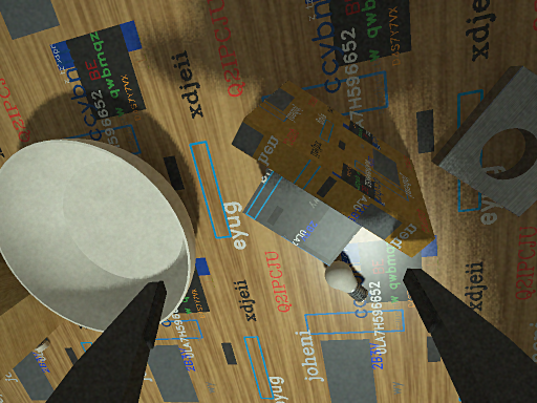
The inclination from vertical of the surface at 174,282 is 38 deg.
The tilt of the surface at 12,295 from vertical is 0 deg.
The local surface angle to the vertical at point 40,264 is 21 deg.
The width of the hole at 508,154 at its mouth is 3.0 cm.
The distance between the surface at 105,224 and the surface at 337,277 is 18.6 cm.
